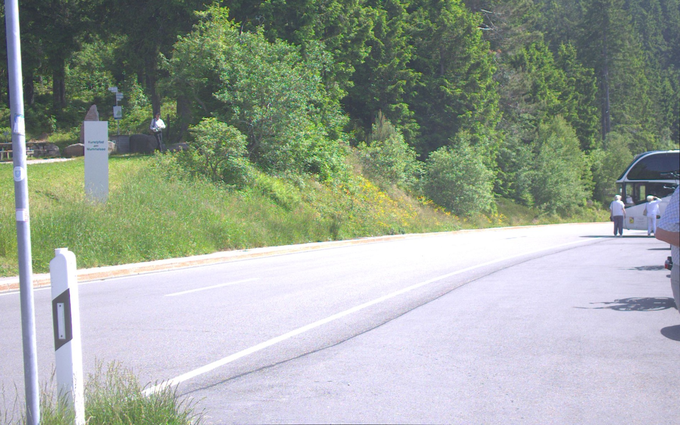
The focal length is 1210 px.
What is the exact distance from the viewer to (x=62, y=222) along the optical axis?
93.0 ft

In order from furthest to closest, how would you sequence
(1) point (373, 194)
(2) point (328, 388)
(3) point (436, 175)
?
(3) point (436, 175)
(1) point (373, 194)
(2) point (328, 388)

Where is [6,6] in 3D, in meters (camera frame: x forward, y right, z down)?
(76.43, -20.89, -12.59)

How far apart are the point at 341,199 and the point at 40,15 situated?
23.3 m

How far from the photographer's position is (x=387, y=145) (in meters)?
62.3

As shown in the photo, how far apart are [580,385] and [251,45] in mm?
43537

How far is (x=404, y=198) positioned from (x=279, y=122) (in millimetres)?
14939

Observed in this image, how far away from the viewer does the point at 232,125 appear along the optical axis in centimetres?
4336

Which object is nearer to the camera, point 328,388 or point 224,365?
point 328,388

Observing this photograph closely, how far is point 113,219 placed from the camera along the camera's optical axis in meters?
30.7

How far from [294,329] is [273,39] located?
37.3 m

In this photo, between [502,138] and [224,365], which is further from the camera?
[502,138]

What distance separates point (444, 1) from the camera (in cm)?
7727

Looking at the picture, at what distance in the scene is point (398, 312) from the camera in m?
15.0

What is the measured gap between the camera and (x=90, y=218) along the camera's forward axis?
97.3ft

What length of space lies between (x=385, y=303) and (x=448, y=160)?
175ft

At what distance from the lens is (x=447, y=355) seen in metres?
10.9

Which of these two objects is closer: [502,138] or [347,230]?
[347,230]

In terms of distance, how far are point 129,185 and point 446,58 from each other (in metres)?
42.8

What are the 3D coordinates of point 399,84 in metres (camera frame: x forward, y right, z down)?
(74.99, 3.79, -7.61)

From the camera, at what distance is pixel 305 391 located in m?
8.95

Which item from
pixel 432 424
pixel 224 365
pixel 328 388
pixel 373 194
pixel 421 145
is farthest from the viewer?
pixel 421 145

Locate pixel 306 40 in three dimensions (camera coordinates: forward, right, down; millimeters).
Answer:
(56171, -1465, -7699)
